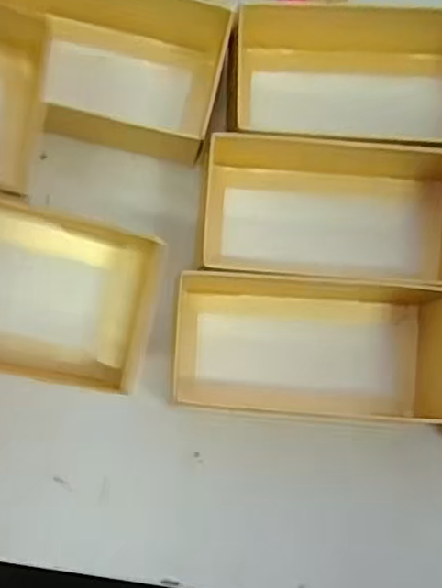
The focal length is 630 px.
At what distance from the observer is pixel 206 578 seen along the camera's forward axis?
0.270m

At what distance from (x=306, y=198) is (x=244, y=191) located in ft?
0.098

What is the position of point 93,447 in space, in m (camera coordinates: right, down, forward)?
(-0.058, 0.070, 0.274)

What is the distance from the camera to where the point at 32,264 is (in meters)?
0.229

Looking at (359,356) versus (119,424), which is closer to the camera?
(119,424)

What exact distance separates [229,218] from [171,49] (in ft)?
0.258

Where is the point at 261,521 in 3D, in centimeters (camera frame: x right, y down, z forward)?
(1.9, 10.5, 28.2)

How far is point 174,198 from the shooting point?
306 mm

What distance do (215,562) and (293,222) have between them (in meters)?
0.161

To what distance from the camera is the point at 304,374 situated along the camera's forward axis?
0.984 feet

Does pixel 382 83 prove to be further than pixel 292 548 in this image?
Yes

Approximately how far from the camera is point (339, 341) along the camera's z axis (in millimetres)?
305

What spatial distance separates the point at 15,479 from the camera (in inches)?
10.55

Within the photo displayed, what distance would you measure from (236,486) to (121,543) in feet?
0.193

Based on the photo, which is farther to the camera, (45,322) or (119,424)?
(119,424)

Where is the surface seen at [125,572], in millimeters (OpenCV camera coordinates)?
(-42, 127, 265)

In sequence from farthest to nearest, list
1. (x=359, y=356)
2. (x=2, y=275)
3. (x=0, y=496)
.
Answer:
(x=359, y=356) > (x=0, y=496) > (x=2, y=275)

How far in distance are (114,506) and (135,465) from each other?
21 mm

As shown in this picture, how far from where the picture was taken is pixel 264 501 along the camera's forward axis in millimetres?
285

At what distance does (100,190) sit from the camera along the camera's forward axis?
303 mm

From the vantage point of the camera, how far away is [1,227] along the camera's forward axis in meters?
0.222

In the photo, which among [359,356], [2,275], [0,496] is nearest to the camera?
[2,275]

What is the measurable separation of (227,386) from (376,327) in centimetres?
7.3
